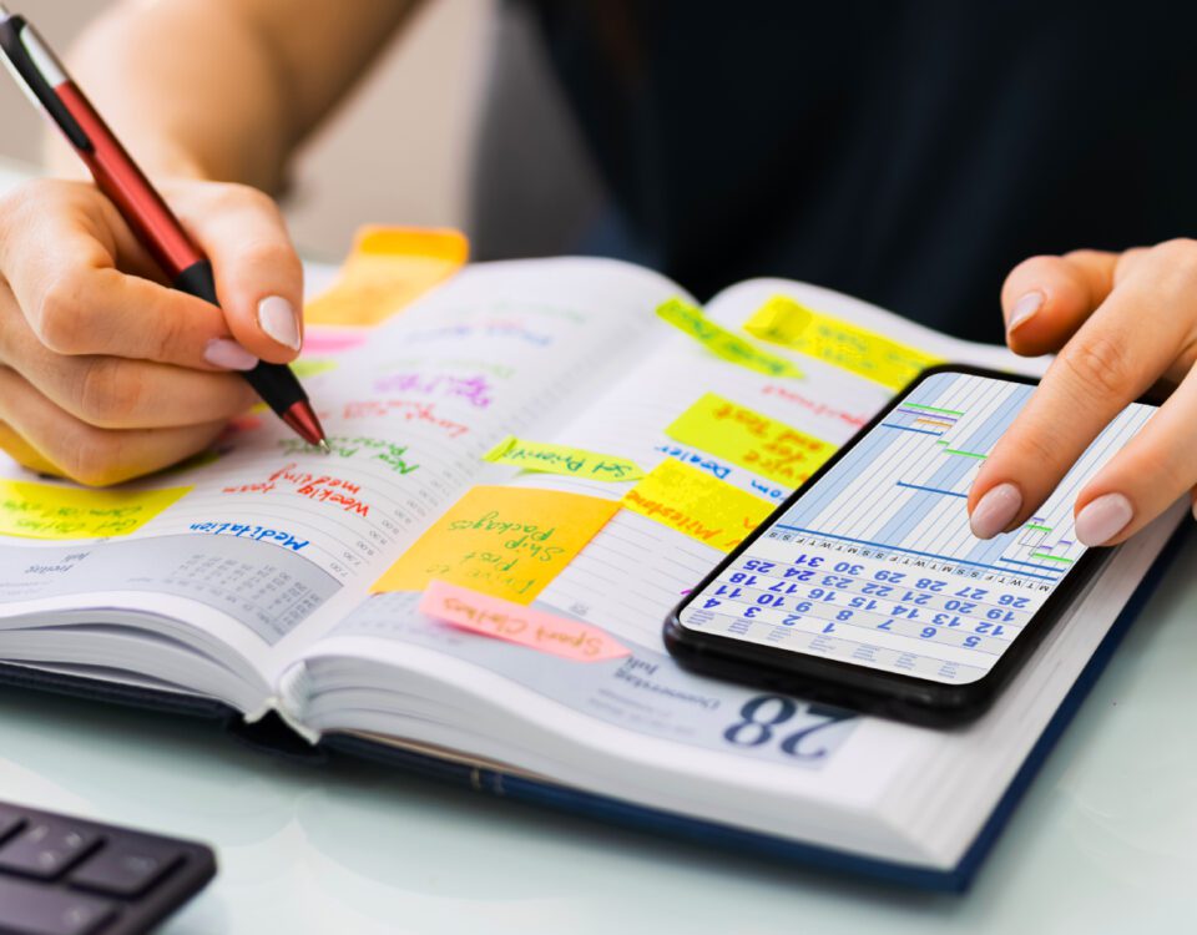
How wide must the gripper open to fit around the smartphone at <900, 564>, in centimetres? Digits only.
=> 6.3
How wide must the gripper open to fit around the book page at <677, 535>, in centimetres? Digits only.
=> 13.7
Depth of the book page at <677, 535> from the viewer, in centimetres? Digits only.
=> 49.6
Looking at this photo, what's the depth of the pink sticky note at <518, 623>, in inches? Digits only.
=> 17.9
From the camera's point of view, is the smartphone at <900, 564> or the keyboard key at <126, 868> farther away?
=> smartphone
